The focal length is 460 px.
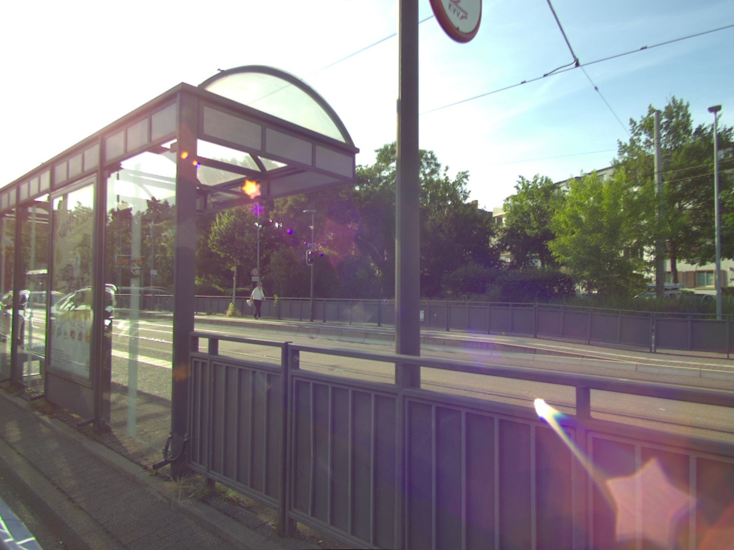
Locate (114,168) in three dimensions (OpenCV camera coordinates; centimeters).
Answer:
(-223, -92, 396)

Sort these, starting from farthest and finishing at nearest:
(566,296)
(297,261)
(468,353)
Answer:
(297,261), (566,296), (468,353)

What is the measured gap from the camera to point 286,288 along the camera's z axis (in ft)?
103

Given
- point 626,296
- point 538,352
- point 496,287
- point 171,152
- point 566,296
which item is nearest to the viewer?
point 171,152

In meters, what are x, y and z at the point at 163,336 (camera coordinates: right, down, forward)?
(-7.26, 2.11, 16.03)

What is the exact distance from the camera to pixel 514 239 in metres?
31.8

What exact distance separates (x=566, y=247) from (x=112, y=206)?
24218 mm

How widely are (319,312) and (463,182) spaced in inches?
1022

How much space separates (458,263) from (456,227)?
4.34m

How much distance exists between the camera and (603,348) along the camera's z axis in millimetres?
11768

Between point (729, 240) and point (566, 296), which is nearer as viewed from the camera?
point (729, 240)

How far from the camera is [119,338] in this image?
48.5ft

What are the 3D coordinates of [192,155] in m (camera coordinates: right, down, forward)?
(-1.18, -0.79, 3.06)

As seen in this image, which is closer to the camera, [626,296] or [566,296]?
[626,296]

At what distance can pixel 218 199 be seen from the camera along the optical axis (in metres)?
5.92

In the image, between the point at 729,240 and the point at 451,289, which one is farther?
the point at 451,289

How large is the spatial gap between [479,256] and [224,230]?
18104 mm

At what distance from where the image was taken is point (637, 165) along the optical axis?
3762cm

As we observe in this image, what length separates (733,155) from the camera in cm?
3472

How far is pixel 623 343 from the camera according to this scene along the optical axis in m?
11.9

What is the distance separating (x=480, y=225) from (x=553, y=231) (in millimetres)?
9704

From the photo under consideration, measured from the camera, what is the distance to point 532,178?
3317cm

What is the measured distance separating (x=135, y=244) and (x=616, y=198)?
24.8 meters
